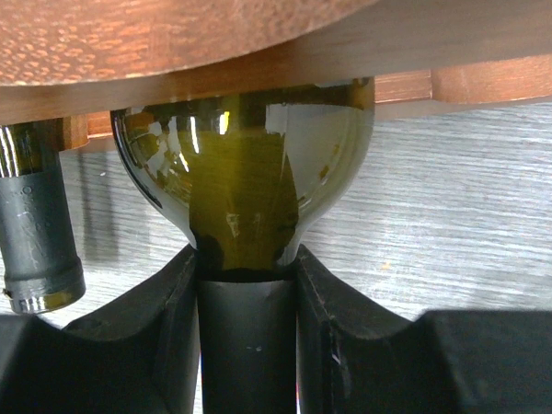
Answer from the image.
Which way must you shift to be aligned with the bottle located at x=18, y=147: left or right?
left

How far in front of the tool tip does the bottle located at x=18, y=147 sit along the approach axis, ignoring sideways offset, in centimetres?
2.4cm

